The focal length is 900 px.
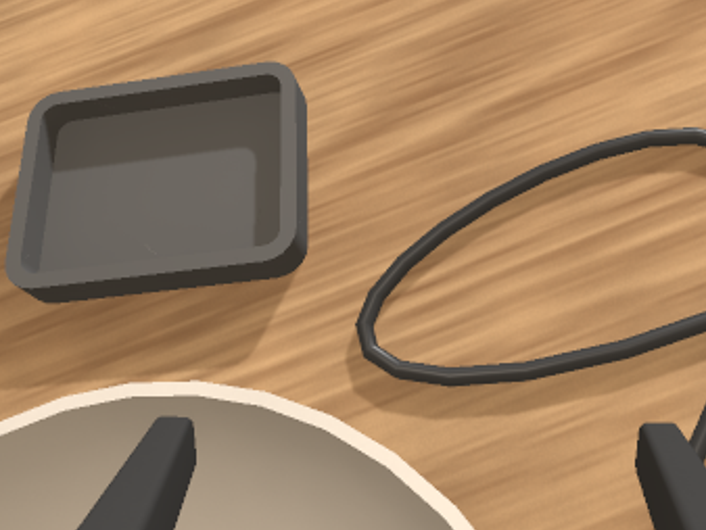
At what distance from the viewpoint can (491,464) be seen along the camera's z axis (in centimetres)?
24.3

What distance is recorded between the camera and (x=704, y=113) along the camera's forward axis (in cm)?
26.6

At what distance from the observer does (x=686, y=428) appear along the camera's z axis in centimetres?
23.6

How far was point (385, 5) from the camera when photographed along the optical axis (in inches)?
12.06

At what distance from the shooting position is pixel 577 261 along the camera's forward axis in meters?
0.26

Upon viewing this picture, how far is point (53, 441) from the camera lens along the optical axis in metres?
0.21

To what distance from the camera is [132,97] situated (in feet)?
0.98

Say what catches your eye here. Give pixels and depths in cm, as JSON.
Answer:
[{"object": "tray", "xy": [161, 186], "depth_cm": 29.4}]

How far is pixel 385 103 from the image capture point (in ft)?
0.96
